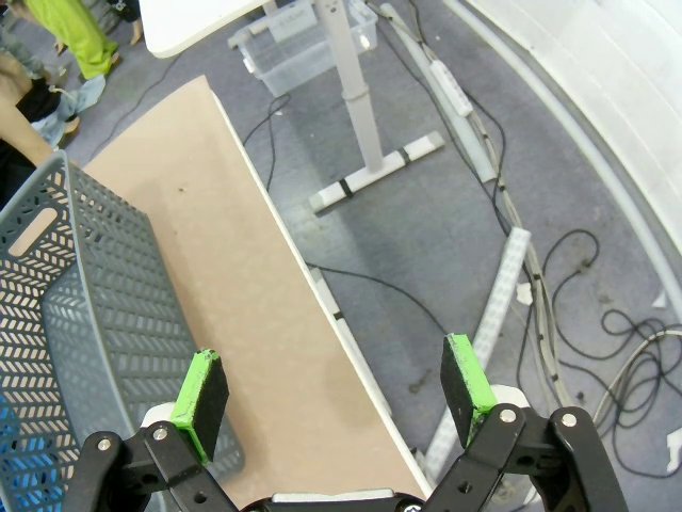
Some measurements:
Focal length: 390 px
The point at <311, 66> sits 4.5 feet from the camera.
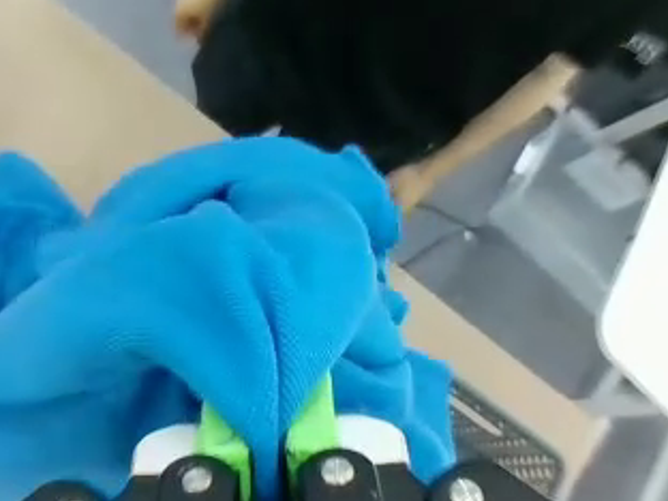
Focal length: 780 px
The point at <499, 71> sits 2.6 feet from the camera.
